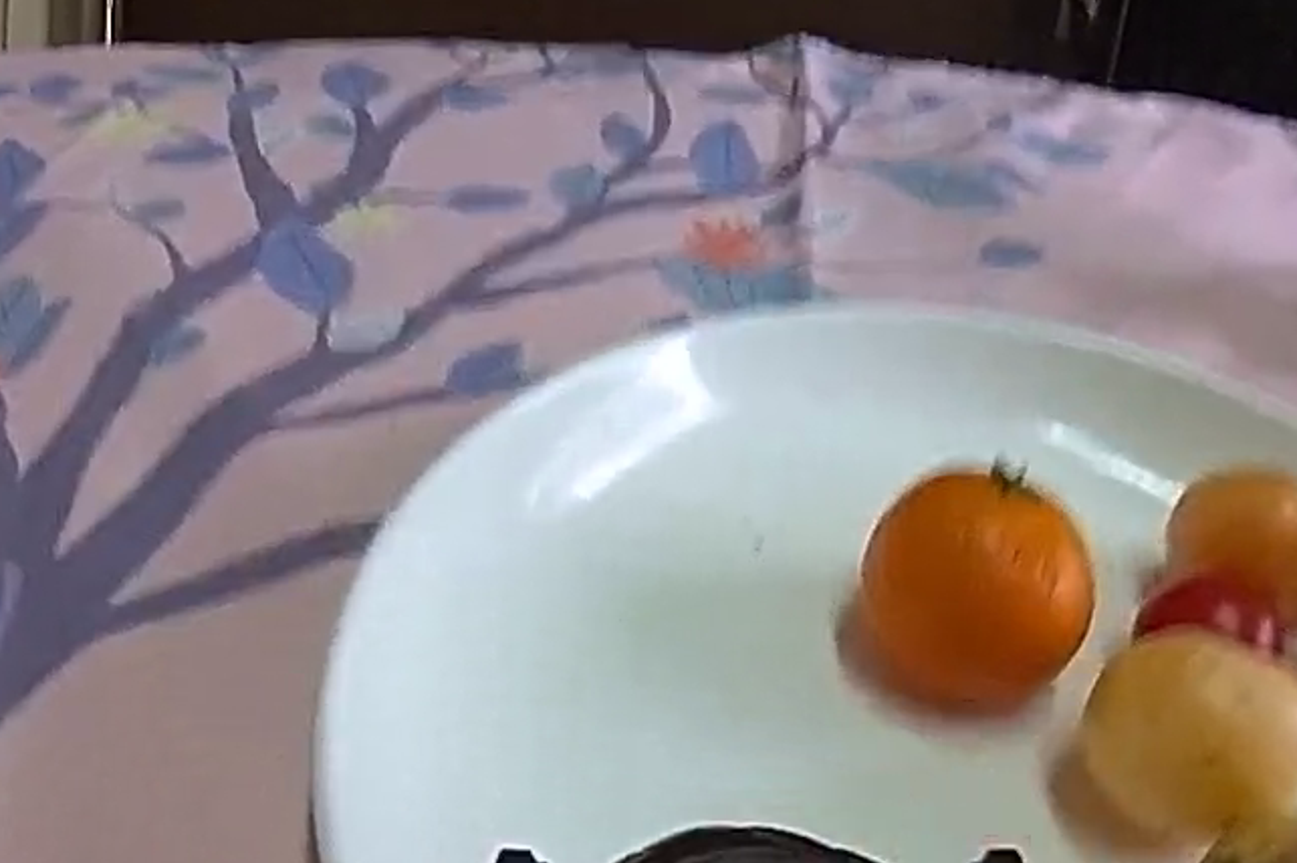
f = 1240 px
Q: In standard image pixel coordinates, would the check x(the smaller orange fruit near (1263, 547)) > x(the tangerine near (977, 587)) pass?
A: yes
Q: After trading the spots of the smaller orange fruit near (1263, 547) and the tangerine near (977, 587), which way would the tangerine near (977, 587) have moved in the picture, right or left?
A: right
